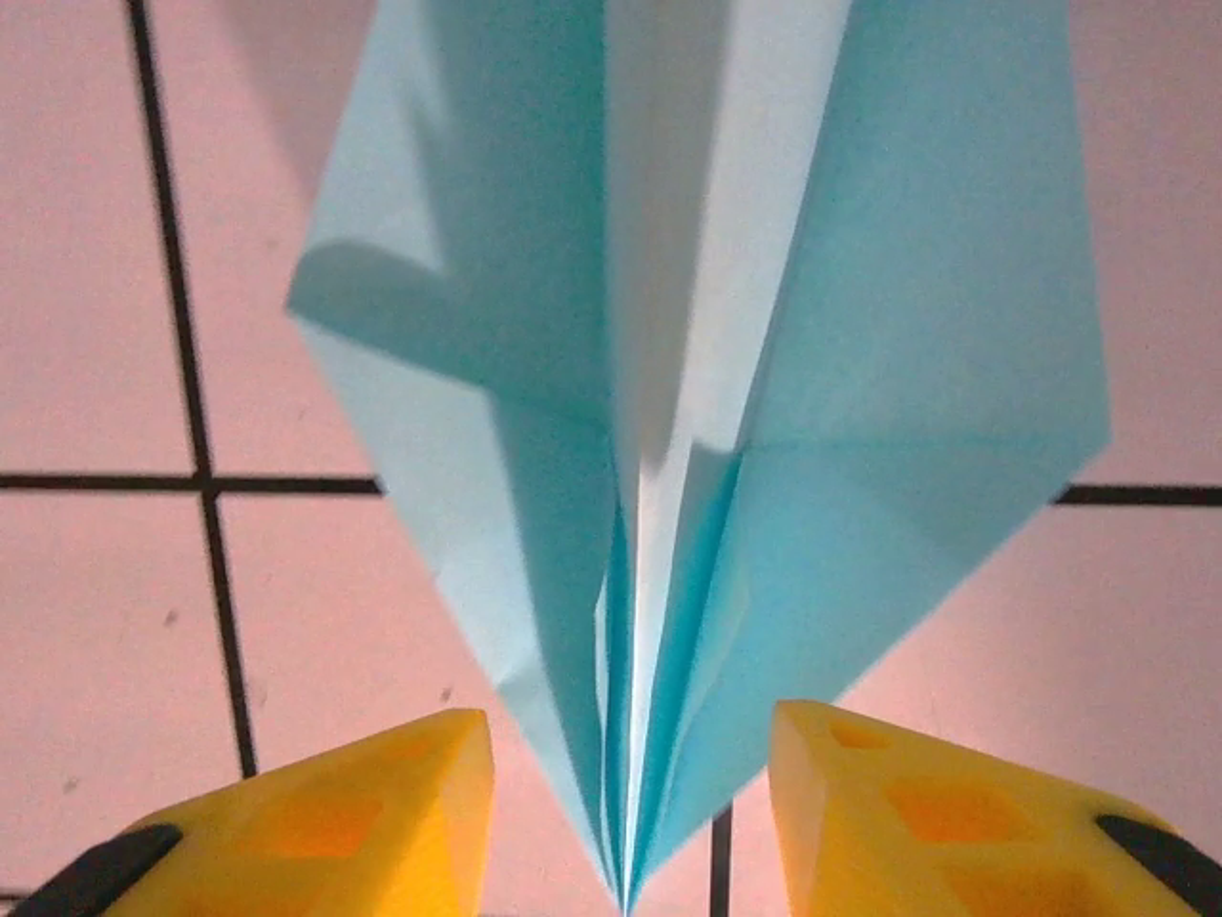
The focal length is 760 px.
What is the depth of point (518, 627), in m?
0.139
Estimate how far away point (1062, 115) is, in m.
0.117
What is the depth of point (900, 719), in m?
0.145
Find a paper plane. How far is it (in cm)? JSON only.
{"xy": [917, 344], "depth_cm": 12.6}
